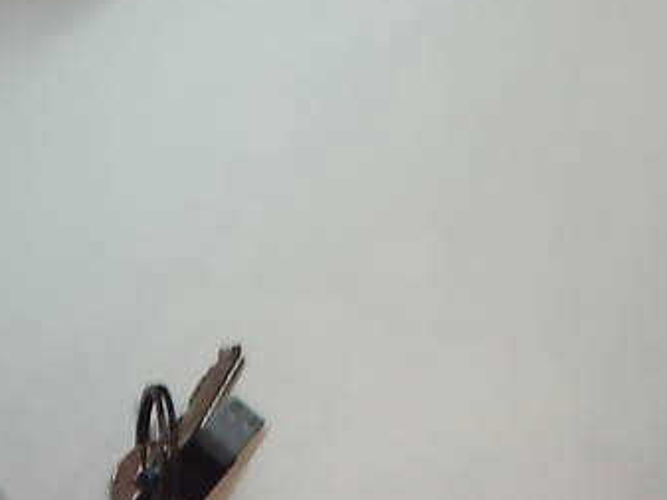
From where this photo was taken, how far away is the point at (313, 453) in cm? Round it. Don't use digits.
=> Twenty-five centimetres
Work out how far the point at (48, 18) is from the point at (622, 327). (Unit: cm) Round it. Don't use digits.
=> Twenty-one centimetres
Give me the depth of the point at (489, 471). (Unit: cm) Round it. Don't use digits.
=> Twenty-six centimetres
